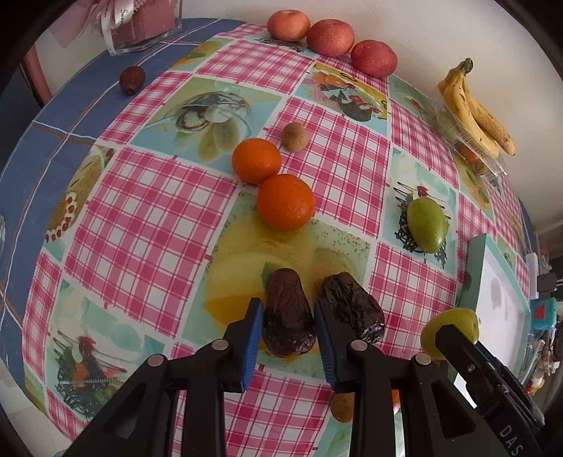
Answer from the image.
Compute the depth difference, the point at <370, 203> minus the point at <255, 360>. (Unit: inches) Round it. Answer: around 4 inches
Quick one: the point at <248, 420> or the point at <146, 154>, which is farther out from the camera? Answer: the point at <146, 154>
Distance of the point at <122, 117> relative to the point at <370, 203>? (Unit: inches) Round it. Answer: around 11 inches
The point at <418, 142> vs the point at <419, 92>: is the first one nearer the camera? True or false? Answer: true
